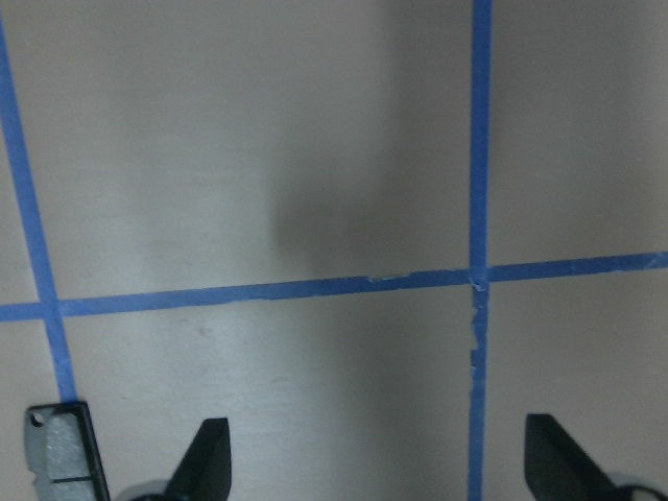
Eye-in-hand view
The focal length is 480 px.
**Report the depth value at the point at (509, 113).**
10.1 inches

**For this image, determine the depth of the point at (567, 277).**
11.1 inches

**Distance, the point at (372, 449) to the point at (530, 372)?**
4.3 inches

